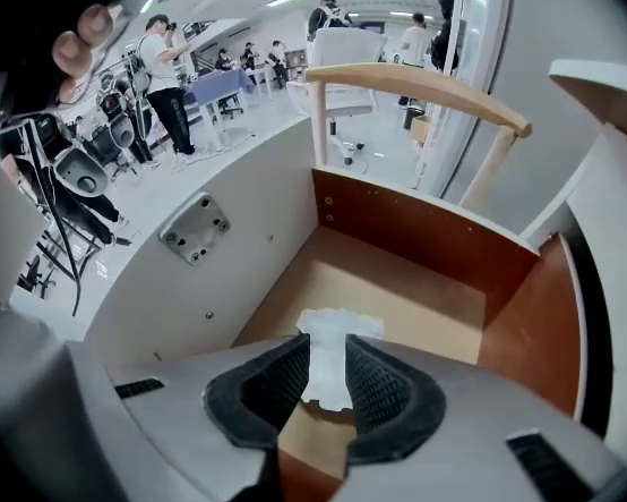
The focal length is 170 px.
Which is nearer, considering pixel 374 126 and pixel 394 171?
pixel 394 171

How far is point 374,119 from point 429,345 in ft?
8.213

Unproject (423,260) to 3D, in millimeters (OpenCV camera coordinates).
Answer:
(144, 12, 197)

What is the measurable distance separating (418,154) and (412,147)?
0.137 meters

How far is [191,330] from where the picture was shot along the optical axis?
126 millimetres

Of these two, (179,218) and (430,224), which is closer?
(179,218)

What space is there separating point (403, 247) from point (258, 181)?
18.3 centimetres

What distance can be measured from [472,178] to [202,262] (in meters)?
0.659

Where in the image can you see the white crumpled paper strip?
[334,331]

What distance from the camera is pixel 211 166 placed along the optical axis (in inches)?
57.20

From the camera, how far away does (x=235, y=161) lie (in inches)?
4.33

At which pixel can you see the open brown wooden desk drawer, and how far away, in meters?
(417, 290), 0.190 meters

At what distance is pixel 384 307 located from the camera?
7.36 inches

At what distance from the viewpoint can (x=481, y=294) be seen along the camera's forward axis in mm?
168

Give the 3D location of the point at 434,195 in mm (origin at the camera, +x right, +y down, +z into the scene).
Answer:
(415, -194, 496)

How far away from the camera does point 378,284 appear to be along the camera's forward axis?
20.3 cm

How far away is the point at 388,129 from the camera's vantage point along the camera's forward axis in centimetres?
157.5

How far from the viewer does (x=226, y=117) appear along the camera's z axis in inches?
94.90

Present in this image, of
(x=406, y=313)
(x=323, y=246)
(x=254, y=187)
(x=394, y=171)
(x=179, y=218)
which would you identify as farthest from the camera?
(x=394, y=171)
